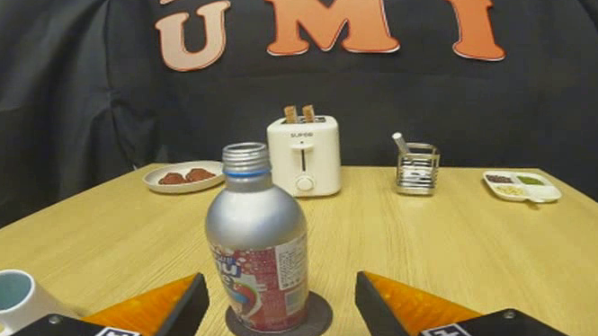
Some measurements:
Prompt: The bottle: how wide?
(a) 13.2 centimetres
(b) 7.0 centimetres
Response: (b)

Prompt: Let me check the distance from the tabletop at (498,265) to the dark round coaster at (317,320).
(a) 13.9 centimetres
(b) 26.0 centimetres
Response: (b)

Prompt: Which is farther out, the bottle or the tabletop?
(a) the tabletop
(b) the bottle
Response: (a)

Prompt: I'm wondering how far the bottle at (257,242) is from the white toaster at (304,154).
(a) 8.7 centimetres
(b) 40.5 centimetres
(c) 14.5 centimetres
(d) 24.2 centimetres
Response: (b)

